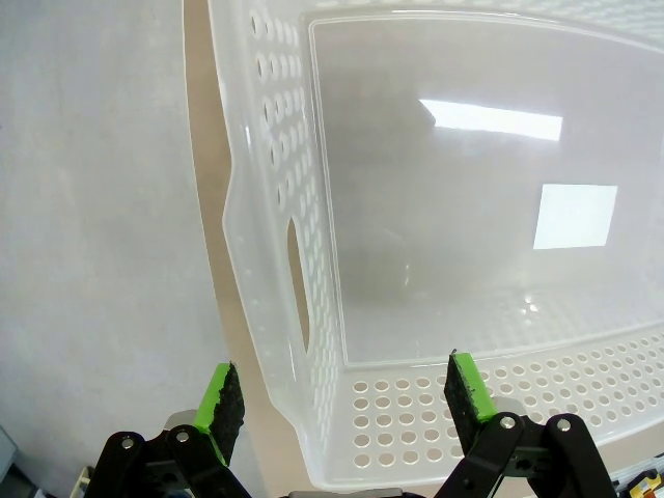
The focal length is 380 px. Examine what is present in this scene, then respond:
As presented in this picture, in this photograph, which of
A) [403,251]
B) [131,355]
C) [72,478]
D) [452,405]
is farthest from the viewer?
[72,478]

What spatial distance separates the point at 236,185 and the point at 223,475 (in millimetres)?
74

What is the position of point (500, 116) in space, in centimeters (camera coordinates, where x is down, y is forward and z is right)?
(-6.0, 14.6, 7.4)

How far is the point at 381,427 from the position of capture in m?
0.181

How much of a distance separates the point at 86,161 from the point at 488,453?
4.200 feet

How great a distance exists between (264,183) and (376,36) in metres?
0.089

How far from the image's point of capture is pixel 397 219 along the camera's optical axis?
0.172 meters

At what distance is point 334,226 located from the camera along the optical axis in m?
0.175

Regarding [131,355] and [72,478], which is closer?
[131,355]

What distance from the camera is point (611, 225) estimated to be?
0.542ft

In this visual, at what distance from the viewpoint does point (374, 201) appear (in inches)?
6.62

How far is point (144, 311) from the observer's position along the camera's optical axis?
1.251 metres

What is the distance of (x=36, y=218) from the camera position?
109.7 cm

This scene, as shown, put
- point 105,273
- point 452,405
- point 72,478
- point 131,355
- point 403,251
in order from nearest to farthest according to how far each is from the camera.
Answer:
point 452,405
point 403,251
point 105,273
point 131,355
point 72,478

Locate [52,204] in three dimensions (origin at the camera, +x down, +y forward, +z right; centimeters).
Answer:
(-17.7, 107.2, -99.6)

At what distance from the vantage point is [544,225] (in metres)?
0.168

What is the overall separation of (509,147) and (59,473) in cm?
384.8

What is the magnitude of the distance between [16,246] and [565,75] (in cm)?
174.9

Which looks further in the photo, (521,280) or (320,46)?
(521,280)

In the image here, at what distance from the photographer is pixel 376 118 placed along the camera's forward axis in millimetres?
150

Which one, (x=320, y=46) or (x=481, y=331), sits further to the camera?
(x=481, y=331)

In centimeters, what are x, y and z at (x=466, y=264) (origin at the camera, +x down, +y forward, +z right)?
(0.5, 18.1, 6.8)

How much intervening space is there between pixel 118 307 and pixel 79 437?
4.590ft
